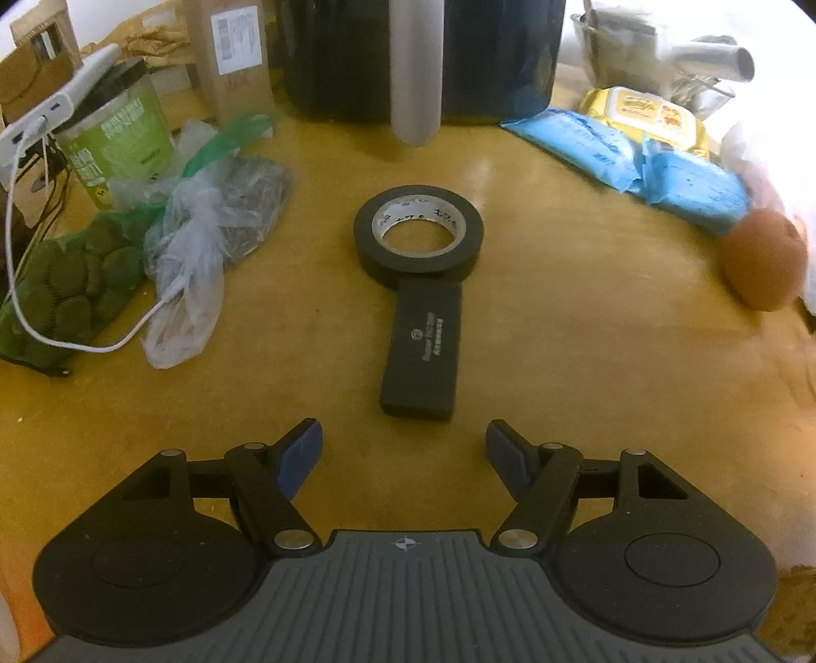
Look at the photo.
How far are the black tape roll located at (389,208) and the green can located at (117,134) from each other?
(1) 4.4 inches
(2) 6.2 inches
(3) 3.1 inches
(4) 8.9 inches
4
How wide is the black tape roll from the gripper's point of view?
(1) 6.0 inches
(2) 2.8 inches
2
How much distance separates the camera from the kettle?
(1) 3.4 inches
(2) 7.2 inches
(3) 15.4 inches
2
